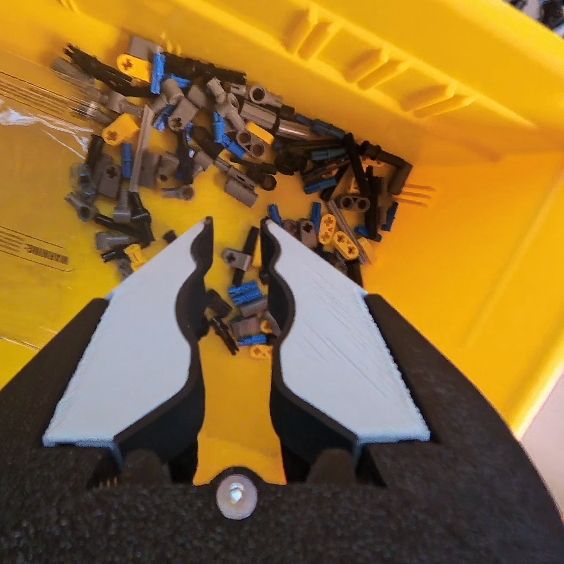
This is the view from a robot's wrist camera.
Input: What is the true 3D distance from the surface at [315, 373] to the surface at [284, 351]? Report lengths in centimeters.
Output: About 0.8 centimeters.
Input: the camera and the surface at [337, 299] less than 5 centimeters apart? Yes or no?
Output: No.
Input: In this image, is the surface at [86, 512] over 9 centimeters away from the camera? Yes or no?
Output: No.
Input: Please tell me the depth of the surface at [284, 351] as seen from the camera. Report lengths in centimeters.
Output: Approximately 8.1 centimeters.
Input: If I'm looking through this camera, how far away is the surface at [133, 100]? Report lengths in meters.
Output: Its depth is about 0.157 meters.
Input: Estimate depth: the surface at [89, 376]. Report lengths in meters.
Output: About 0.071 meters.
